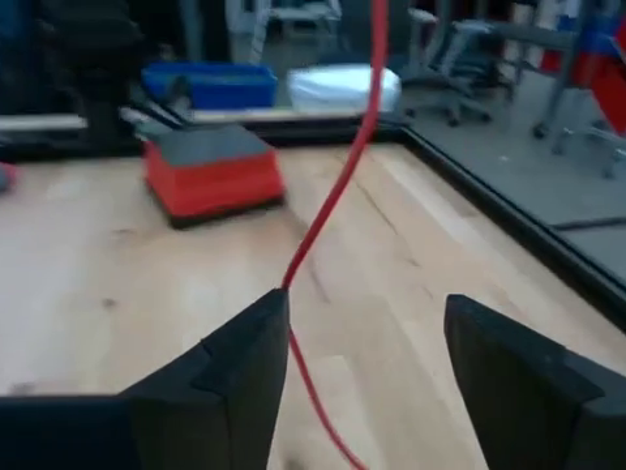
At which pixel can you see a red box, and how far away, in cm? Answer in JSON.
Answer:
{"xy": [211, 170], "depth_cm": 36.1}

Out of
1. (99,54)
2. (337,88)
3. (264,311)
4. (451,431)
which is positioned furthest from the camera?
(337,88)

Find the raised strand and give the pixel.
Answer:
[378, 55]

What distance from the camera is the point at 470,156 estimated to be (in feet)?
8.783

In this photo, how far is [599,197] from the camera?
2170mm

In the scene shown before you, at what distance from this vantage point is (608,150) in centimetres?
275.8

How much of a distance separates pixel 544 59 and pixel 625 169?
1.067 m

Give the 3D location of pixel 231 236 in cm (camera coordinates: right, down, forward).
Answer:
(-6.8, 0.2, 35.6)

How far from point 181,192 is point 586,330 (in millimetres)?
315

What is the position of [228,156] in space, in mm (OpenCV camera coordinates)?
(-73, -69, 372)

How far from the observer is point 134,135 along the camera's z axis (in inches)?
19.89

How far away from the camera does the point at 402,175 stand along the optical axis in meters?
0.474

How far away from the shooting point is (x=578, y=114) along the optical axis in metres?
2.852

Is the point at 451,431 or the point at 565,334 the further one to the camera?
the point at 565,334

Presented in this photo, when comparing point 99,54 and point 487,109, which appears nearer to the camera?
point 99,54

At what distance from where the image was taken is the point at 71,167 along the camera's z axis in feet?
1.549

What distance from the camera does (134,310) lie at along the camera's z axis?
0.277 meters

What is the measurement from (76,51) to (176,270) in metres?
0.264

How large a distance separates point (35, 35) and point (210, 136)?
2.115 meters
